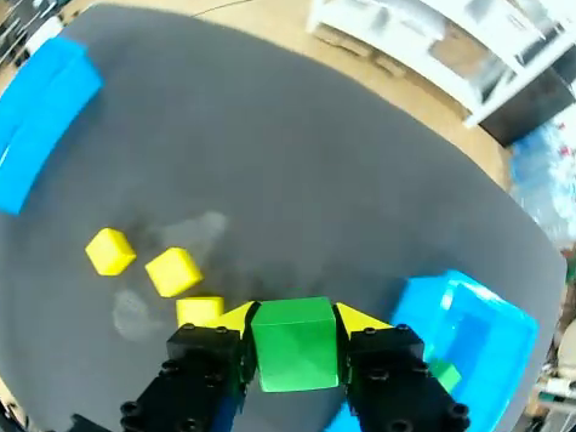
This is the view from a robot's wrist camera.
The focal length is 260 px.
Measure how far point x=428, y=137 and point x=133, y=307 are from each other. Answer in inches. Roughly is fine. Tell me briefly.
It's about 14 inches.
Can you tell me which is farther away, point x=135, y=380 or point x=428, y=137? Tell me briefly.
I'd go with point x=428, y=137.
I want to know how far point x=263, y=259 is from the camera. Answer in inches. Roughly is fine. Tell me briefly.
Depth: 9 inches.
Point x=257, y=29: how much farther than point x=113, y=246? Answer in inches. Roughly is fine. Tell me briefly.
The gap is 39 inches.
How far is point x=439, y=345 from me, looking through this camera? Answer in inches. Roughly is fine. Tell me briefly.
It's 8 inches away.
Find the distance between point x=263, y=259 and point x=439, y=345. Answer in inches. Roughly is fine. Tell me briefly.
Roughly 8 inches.
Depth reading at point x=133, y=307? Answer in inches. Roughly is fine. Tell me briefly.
Approximately 8 inches.
